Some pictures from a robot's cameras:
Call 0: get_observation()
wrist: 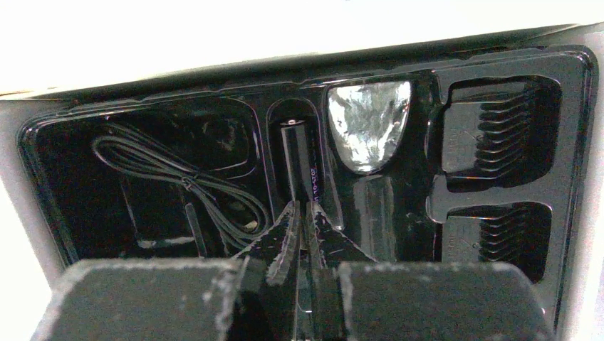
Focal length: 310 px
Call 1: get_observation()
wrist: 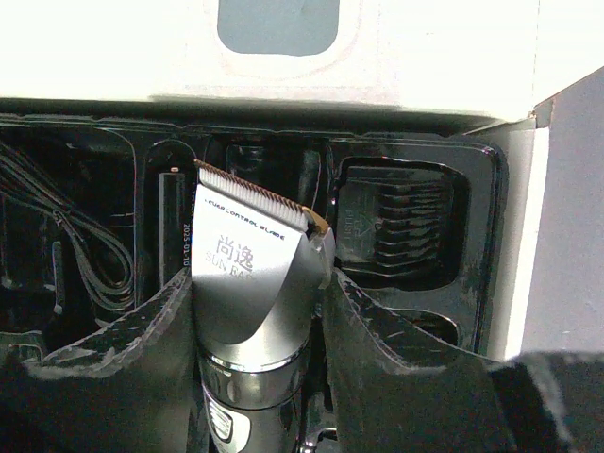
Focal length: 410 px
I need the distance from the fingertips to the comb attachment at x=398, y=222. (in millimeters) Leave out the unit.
59
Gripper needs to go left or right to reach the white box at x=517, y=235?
right
